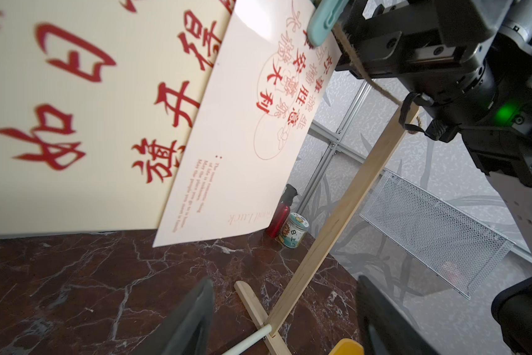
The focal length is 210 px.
The axial distance from the jaws to the white dowel located at column 255, row 337 is 14 cm.
The lateral and vertical move bringing the gripper in line with the white dowel located at column 255, row 337 is 5 cm left and 33 cm down.
